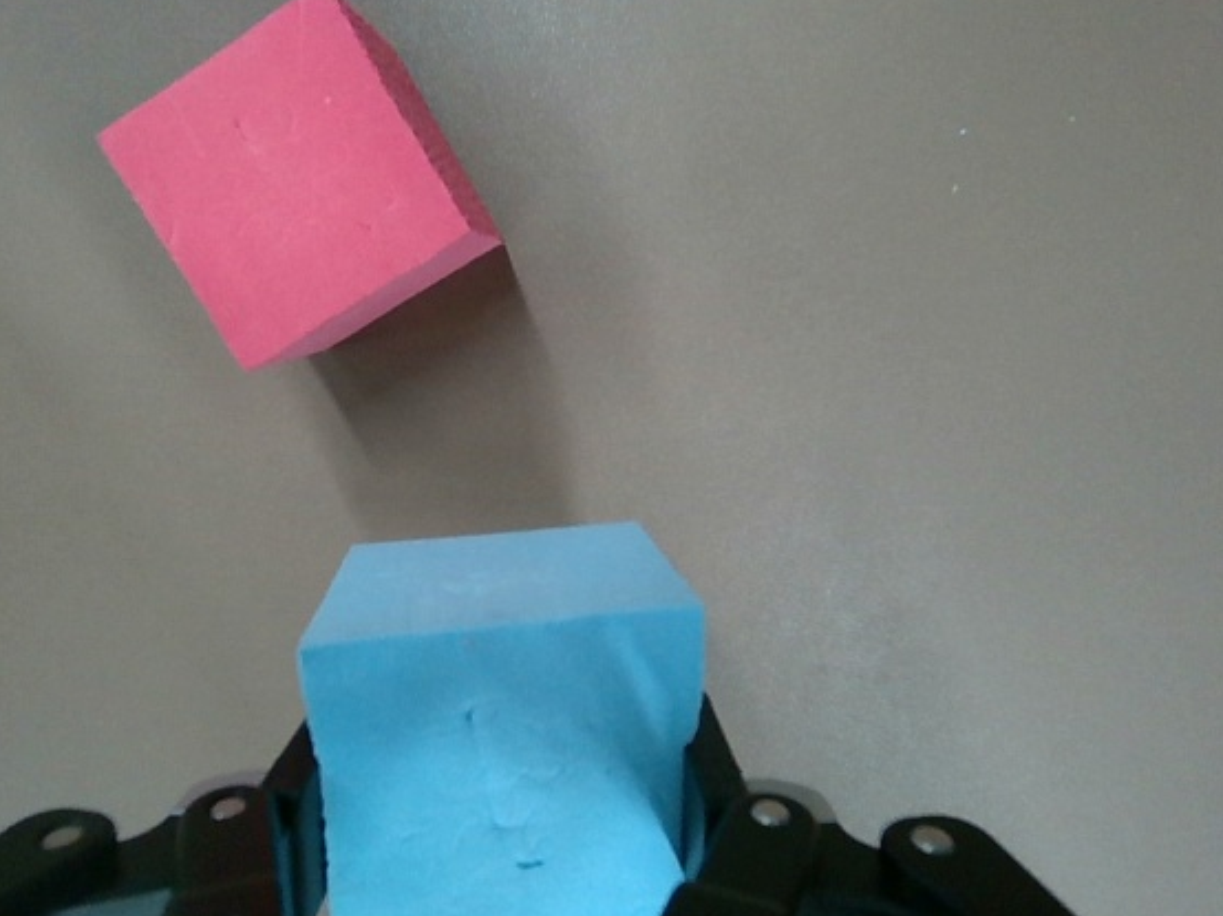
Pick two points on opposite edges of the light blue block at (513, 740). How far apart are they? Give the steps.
Real size ≈ 5.6 cm
Endpoints: (314, 740), (687, 740)
Size in pixels = 687 − 314 = 373 px
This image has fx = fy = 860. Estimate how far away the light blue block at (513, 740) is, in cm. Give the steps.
Distance = focal length × real size ÷ size in pixels = 860 × 5.6 ÷ 373 = 12.9 cm
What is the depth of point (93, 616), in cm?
27.2
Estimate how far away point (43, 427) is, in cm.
26.1
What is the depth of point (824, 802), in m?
0.247
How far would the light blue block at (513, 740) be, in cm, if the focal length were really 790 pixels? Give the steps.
Distance = focal length × real size ÷ size in pixels = 790 × 5.6 ÷ 373 = 11.9 cm
